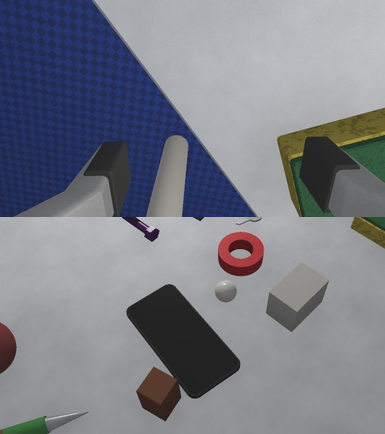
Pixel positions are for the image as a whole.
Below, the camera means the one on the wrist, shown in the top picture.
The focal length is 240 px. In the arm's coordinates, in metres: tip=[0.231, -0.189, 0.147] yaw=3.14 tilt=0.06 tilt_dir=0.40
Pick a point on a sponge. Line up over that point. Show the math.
Sponge: pixel (347, 136)
Going straight down, the gripper lands at: (210, 100)
Offset right in the picture ≈ 0.080 m
Offset up in the picture ≈ -0.015 m
Picture right, in the arm's axes = (cos(yaw), sin(yaw)) = (cos(3.14), sin(3.14)) = (-1.000, 0.002)
Picture up, in the arm's axes = (-sin(yaw), cos(yaw)) = (-0.002, -1.000)
Move = offset right · picture right + offset up · picture up = 0.080 · (-1.000, 0.002) + (-0.015) · (-0.002, -1.000) = (-0.080, 0.015) m
New position = tip + move = (0.231, -0.189) + (-0.080, 0.015) = (0.151, -0.174) m
Length of the move = √((-0.080)² + 0.015²) = 0.081 m
Lined up before the move (within 0.02 m)? 0.081 ≥ 0.02, so no
